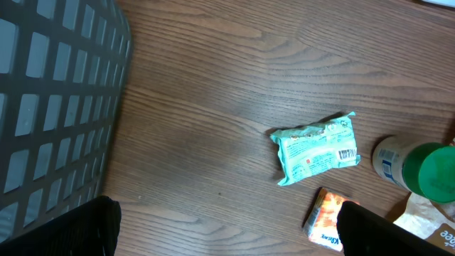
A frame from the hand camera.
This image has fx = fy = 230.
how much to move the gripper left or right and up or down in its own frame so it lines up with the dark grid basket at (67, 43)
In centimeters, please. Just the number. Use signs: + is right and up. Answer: -11, 6
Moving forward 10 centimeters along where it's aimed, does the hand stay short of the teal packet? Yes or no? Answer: yes
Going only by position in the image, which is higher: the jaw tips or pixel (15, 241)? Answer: the jaw tips
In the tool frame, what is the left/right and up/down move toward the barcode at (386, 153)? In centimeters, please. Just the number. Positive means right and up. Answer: 21, -9
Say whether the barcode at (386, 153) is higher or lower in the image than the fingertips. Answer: higher
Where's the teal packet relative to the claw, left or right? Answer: right
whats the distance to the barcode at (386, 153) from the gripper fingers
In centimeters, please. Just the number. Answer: 30
